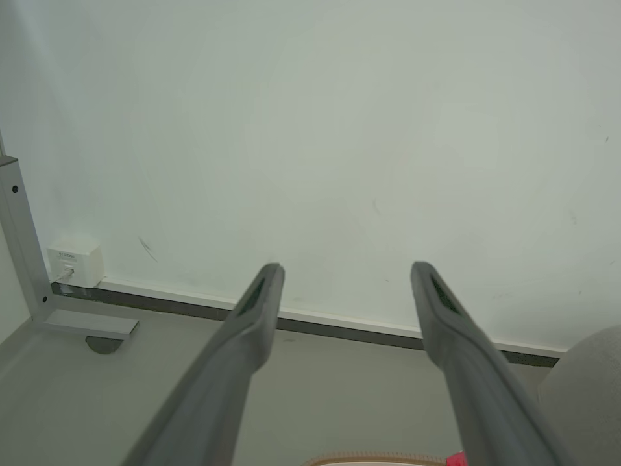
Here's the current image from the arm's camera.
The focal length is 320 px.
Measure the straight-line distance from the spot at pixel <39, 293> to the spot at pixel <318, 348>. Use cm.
58.3cm.
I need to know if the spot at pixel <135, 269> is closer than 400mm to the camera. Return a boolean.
False
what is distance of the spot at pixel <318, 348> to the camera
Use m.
0.780m.
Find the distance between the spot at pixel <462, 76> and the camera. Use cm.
54.0cm.
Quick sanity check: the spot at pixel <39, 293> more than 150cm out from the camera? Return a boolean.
False
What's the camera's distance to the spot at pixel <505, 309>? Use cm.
74.7cm.
